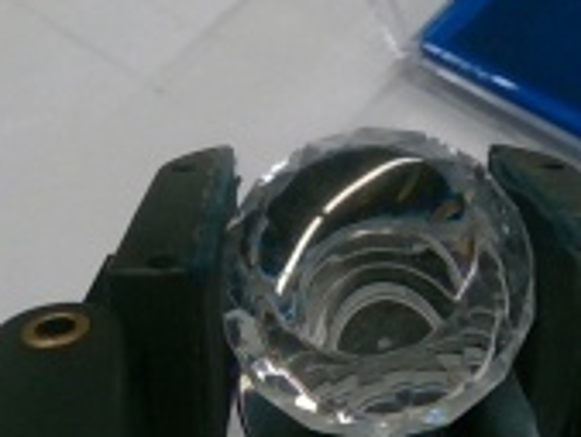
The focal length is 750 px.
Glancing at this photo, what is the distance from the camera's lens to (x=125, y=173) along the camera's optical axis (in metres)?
0.256

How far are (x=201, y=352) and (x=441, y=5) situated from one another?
0.225 metres

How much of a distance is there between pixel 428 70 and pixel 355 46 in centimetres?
3.0

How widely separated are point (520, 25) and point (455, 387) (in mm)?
190

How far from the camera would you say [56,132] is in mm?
270

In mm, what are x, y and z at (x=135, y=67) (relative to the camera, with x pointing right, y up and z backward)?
(-57, 55, -281)

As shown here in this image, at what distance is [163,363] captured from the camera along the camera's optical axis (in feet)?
0.267

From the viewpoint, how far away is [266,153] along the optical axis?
0.826 feet

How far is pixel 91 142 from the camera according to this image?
265mm

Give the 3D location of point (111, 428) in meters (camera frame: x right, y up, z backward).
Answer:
(-0.015, -0.018, -0.063)

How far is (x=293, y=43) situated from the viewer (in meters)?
0.276

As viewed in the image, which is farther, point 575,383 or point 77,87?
point 77,87

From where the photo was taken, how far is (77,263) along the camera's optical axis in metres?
0.240

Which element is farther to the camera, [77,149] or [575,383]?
[77,149]

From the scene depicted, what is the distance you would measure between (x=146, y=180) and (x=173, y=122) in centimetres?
2.5

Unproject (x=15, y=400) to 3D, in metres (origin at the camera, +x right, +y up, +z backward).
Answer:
(-0.025, -0.016, -0.067)

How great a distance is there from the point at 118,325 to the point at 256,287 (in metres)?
0.018

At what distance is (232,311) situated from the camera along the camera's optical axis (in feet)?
0.290

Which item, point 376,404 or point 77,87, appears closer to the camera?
point 376,404

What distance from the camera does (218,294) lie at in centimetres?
8.6
